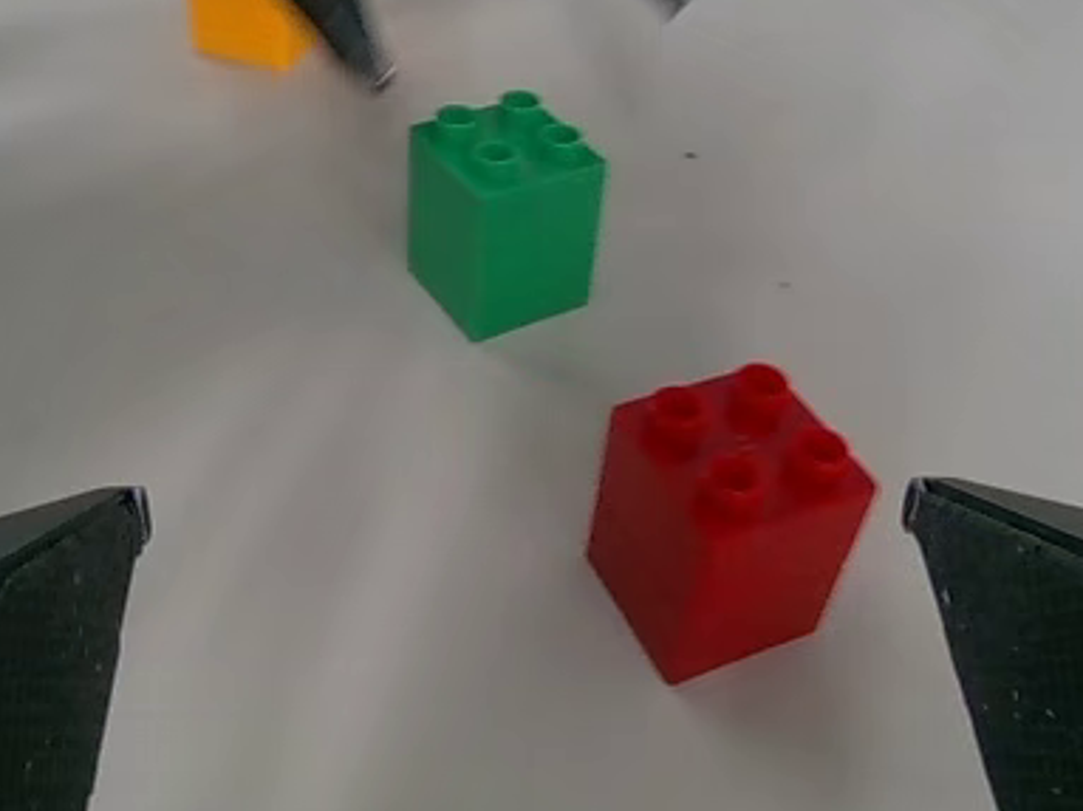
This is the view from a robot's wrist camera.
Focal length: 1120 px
| breadth of the green cube at pixel (x=507, y=179) | 4.2 cm |
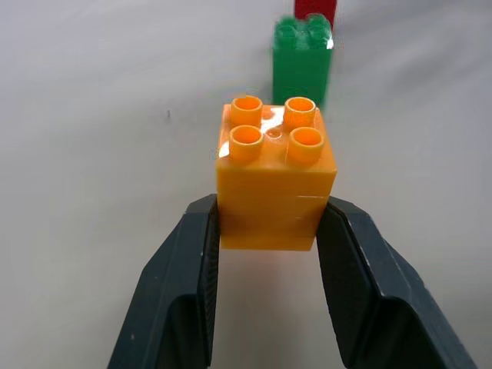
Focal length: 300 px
| breadth of the orange-yellow cube at pixel (x=277, y=167) | 3.2 cm |
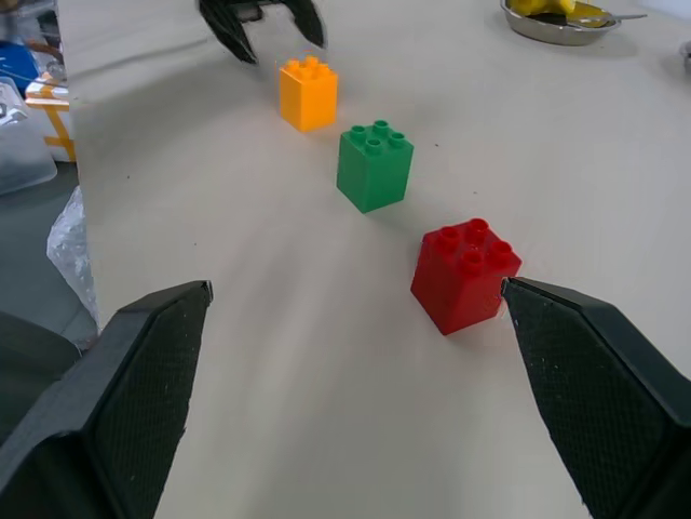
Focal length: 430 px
| breadth of the red cube at pixel (x=464, y=262) | 4.9 cm |
